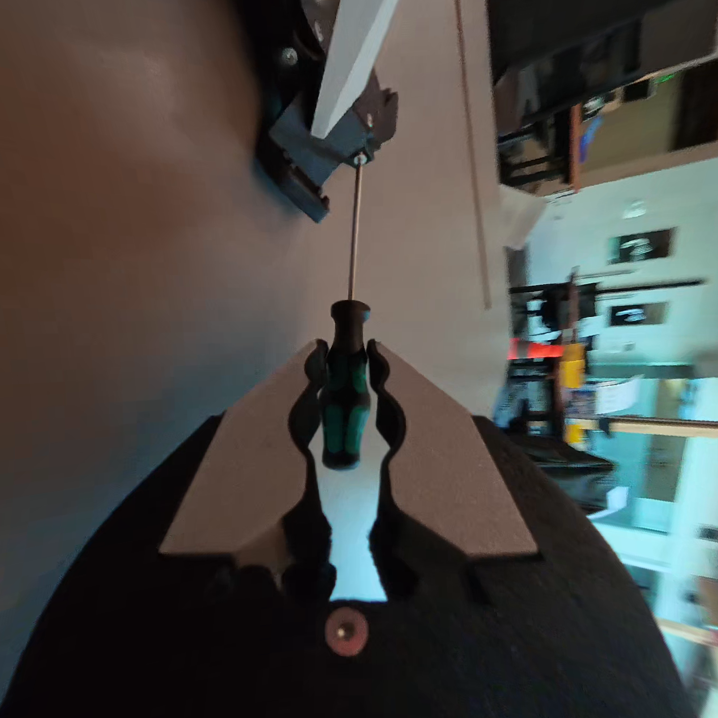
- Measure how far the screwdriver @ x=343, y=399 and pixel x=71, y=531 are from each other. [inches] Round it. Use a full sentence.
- In the real scene, the screwdriver @ x=343, y=399 and pixel x=71, y=531 are separated by 3 inches, point to point.
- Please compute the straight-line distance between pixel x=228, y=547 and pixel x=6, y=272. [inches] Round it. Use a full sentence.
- Pixel x=228, y=547 and pixel x=6, y=272 sit about 3 inches from each other.
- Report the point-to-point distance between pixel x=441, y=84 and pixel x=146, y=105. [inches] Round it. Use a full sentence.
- The vector from pixel x=441, y=84 to pixel x=146, y=105 has a length of 13 inches.
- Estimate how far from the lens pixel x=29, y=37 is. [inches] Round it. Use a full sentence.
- The z-distance from the camera to pixel x=29, y=37 is 4 inches.
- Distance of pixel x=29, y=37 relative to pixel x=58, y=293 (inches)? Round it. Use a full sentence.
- Going straight from pixel x=58, y=293 to pixel x=29, y=37 covers 2 inches.
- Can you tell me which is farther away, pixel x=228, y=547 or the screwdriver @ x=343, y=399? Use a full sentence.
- Checking pixel x=228, y=547 against the screwdriver @ x=343, y=399, the farther from the camera turns out to be the screwdriver @ x=343, y=399.
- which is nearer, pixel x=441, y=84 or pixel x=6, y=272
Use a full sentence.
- Between pixel x=6, y=272 and pixel x=441, y=84, the nearer to the camera turns out to be pixel x=6, y=272.
